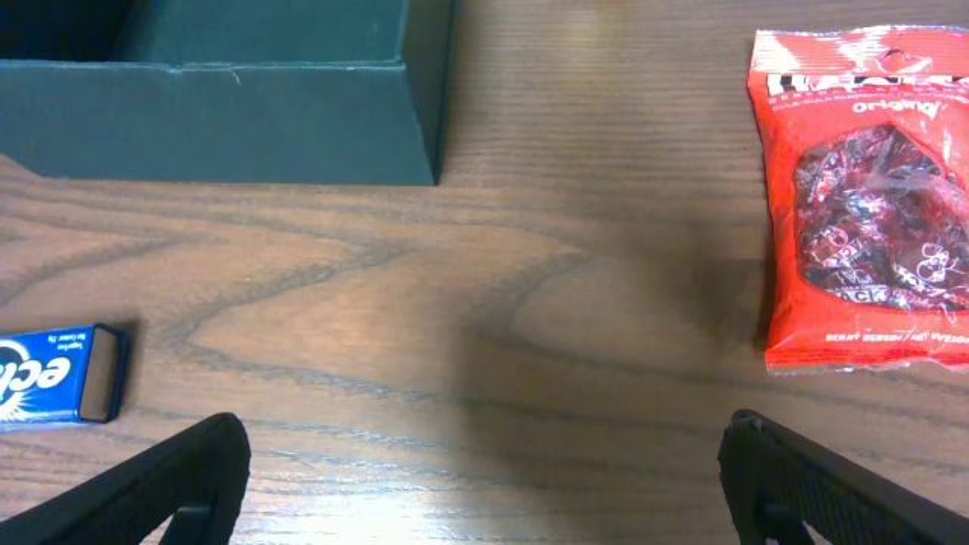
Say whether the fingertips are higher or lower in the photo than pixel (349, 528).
higher
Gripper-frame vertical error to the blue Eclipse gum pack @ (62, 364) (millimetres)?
down by 40
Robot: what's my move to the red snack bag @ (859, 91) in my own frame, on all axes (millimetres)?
right by 167; up by 54; forward by 159
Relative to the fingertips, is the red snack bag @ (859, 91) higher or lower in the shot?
higher
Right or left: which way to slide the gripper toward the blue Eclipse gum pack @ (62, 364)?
left
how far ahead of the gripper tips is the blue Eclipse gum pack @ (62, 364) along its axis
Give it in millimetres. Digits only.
83
